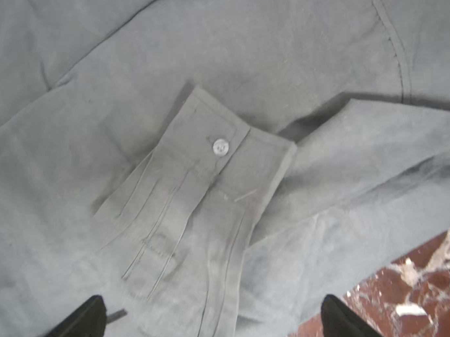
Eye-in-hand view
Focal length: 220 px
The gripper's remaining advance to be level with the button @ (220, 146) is 10 cm.
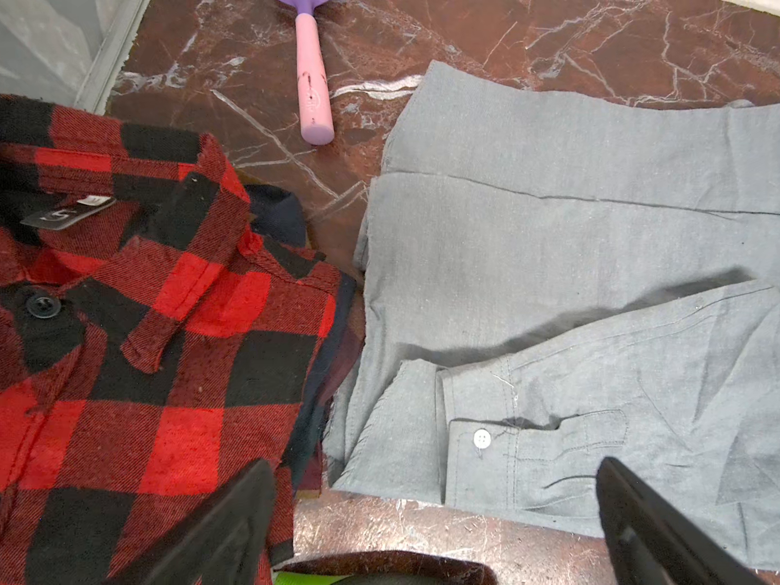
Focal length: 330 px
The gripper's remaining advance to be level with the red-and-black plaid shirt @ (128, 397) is 7 cm.
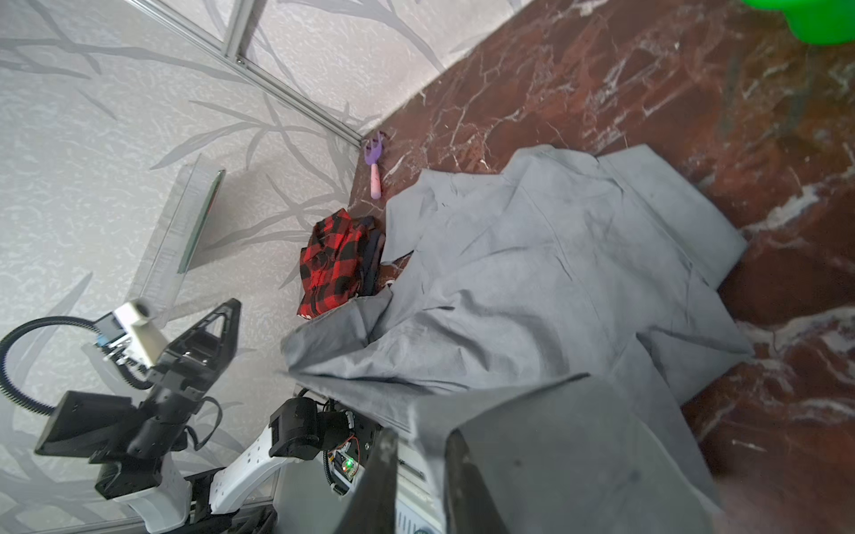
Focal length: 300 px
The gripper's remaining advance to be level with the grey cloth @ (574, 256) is 25 cm.
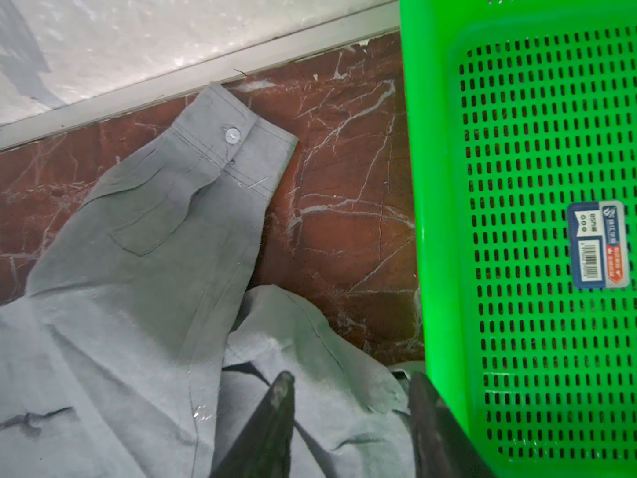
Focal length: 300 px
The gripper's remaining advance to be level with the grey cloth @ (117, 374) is 5 cm.
